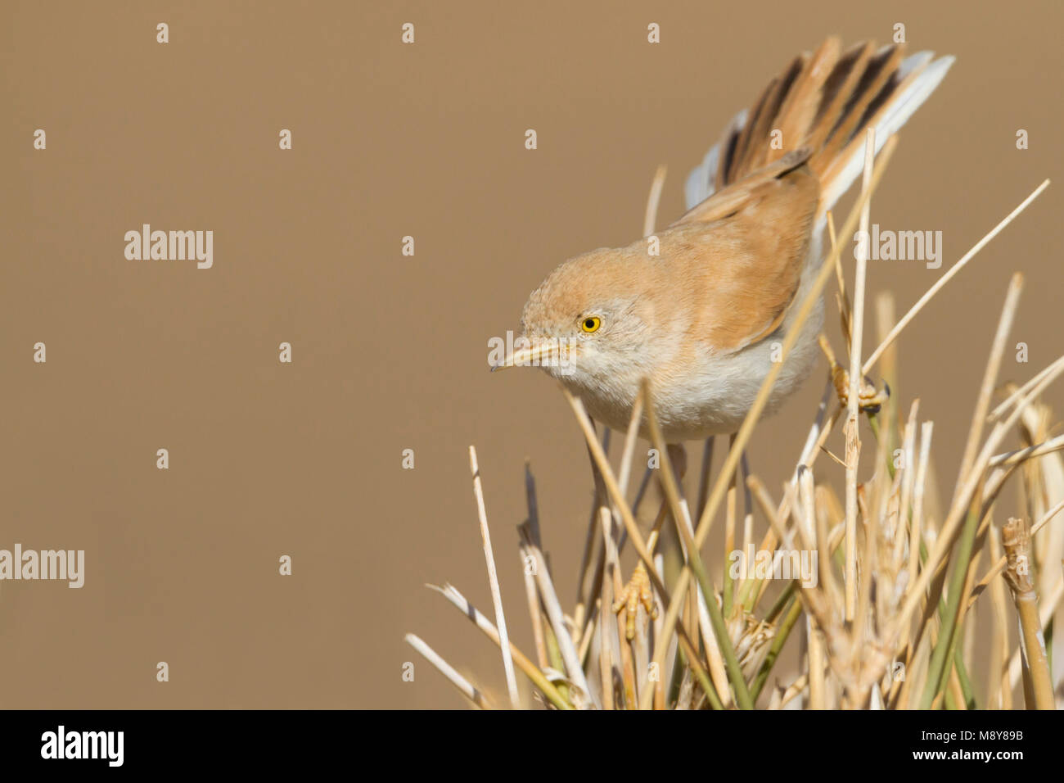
gripper aperture needed for the pale sandy bird @ column 724, row 263? -> That'd be about 4.0 cm.
length the pale sandy bird @ column 724, row 263 please -> Somewhere around 11.3 cm.
